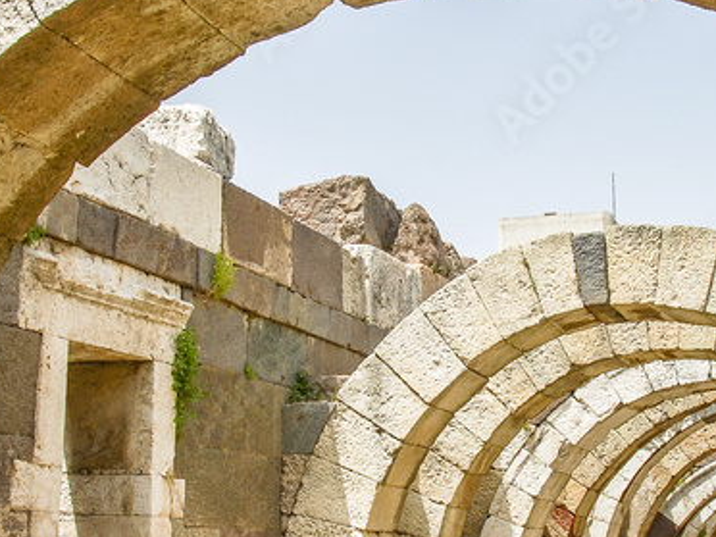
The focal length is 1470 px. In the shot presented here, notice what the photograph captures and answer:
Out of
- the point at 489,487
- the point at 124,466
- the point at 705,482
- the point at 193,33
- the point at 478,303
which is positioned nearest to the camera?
the point at 193,33

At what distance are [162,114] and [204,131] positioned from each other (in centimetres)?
26

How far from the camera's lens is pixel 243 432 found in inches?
315

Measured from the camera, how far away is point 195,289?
748cm

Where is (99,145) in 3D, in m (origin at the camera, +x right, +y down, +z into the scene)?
(-0.79, -0.38, 4.62)

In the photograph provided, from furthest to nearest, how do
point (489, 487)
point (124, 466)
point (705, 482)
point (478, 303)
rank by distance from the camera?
point (705, 482) → point (489, 487) → point (478, 303) → point (124, 466)

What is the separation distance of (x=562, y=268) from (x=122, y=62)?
4657mm

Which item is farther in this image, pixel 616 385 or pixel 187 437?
pixel 616 385

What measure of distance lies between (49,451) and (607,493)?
8.99m

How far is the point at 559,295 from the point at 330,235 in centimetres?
185

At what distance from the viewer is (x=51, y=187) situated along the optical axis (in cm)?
467

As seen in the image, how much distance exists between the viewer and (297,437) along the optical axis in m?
8.52

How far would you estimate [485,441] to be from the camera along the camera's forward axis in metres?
9.16

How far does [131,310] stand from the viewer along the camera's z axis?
6854mm

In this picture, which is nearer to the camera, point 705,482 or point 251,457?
point 251,457

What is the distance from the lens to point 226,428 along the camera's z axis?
307 inches

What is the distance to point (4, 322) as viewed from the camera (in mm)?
5920

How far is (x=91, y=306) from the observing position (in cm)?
656

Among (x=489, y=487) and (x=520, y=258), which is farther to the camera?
(x=489, y=487)

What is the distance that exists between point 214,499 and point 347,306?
2.21 metres

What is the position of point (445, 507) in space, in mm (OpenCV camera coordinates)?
(545, 1485, 9043)

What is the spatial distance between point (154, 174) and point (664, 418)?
712 centimetres

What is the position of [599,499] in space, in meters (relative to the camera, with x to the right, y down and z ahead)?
(2.33, 2.23, 13.95)
